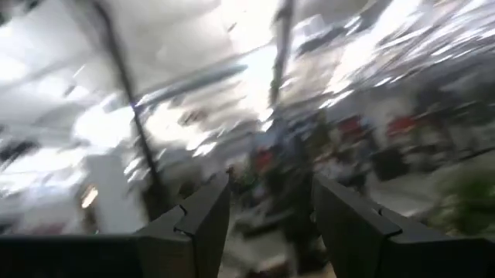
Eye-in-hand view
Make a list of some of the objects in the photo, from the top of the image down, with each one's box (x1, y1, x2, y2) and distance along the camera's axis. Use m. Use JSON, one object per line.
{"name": "black metal pole", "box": [270, 0, 294, 106], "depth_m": 2.982}
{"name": "white panel", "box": [0, 0, 90, 68], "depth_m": 2.310}
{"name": "white panel", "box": [124, 12, 234, 91], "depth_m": 2.958}
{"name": "white panel", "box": [70, 56, 119, 91], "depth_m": 2.940}
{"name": "white panel", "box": [0, 87, 60, 124], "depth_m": 2.998}
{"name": "white panel", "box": [86, 155, 147, 234], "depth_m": 4.290}

